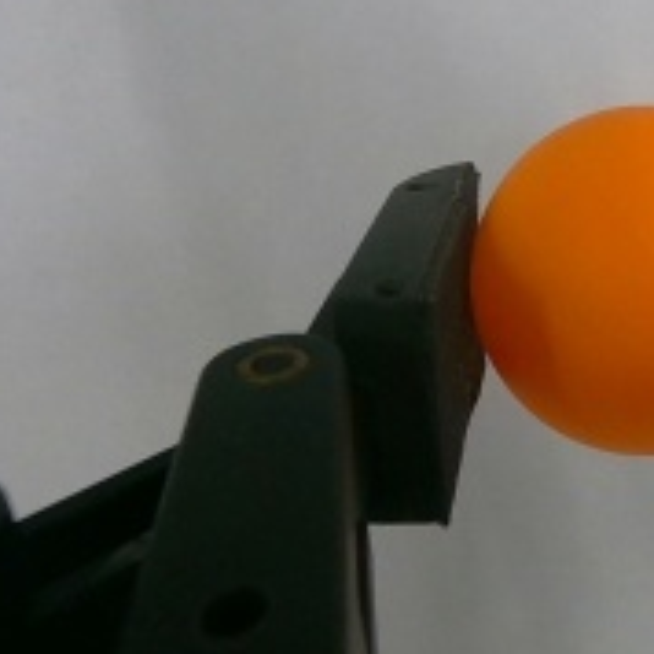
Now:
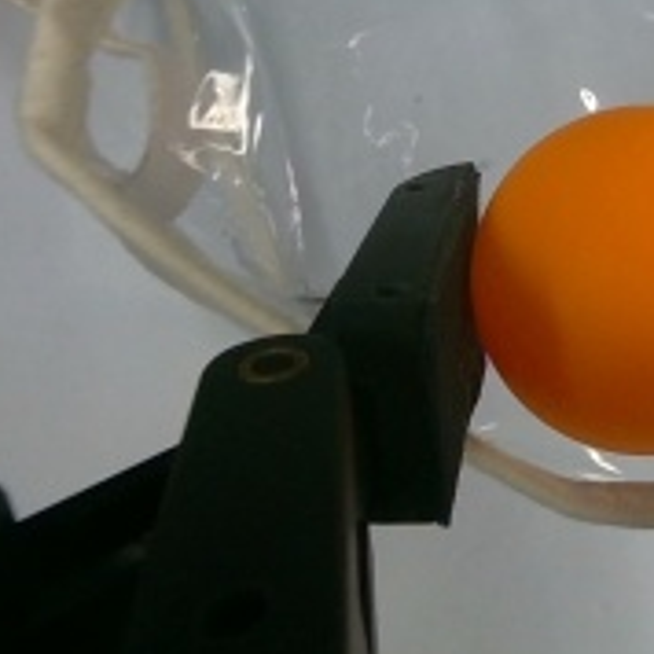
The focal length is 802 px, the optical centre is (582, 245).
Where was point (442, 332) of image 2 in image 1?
on the gripper
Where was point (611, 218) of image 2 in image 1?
moved
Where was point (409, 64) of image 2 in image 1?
out of view
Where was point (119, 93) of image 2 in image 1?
out of view
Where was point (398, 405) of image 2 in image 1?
on the gripper
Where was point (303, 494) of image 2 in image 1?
on the gripper
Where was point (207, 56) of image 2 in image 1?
out of view
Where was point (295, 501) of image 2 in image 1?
on the gripper
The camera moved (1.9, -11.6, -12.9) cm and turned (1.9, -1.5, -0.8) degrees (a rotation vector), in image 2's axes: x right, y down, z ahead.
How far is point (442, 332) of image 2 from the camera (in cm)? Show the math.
Same point in image 1: it moves with the camera, so can't triangulate
Depth ≈ 8.0 cm
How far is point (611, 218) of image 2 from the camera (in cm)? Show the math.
Same point in image 1: it moved, so can't triangulate
Depth ≈ 9.0 cm
